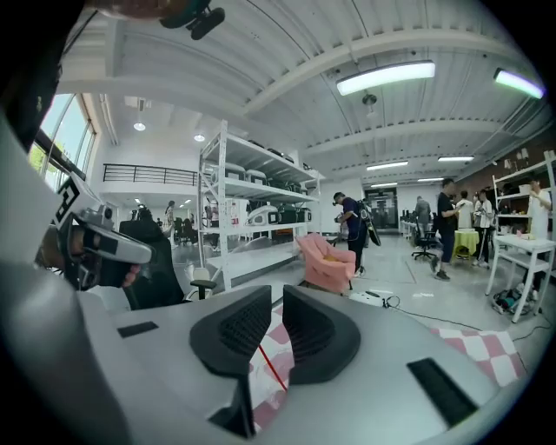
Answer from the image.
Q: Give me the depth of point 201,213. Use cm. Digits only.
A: 137.5
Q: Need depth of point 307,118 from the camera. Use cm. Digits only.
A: 204.7
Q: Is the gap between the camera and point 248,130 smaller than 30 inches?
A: No.
